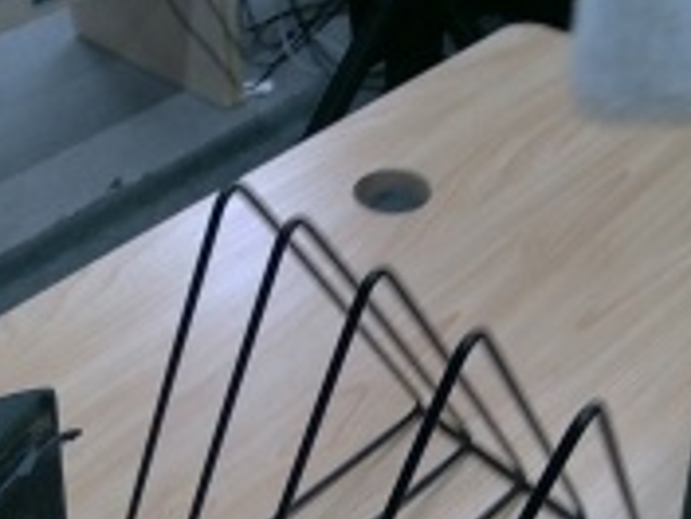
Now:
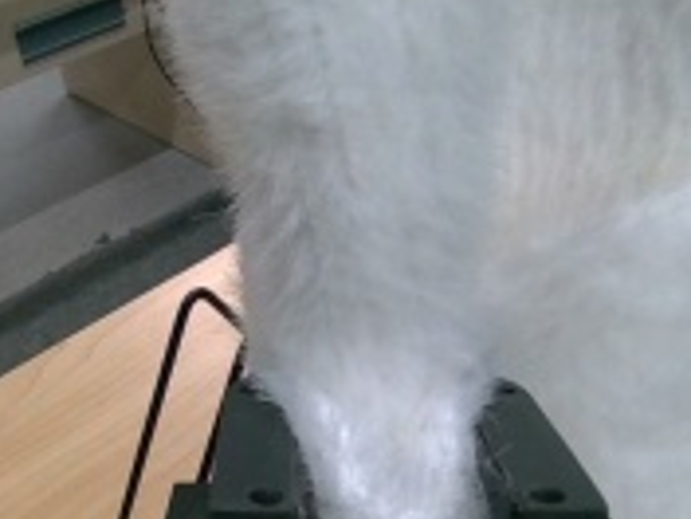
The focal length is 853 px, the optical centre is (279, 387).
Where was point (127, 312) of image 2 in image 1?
[149, 238]
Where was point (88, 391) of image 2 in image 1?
[112, 315]
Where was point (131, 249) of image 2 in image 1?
[144, 194]
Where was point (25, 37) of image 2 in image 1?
out of view
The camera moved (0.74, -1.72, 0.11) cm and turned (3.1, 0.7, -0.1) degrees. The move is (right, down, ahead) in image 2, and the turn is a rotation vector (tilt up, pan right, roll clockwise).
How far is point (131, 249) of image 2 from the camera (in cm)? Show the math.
In image 1: (144, 194)
Lens distortion: small
Without the rotation = (144, 194) rotated by (-3.1, -0.7, 0.1) degrees = (135, 241)
Parallax in y = 241 − 249 = -8 px, too small to triangulate
Depth by eye ≈ 164.4 cm
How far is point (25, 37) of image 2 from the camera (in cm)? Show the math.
In image 1: out of view, so can't triangulate
Depth by eye ≈ 138.6 cm
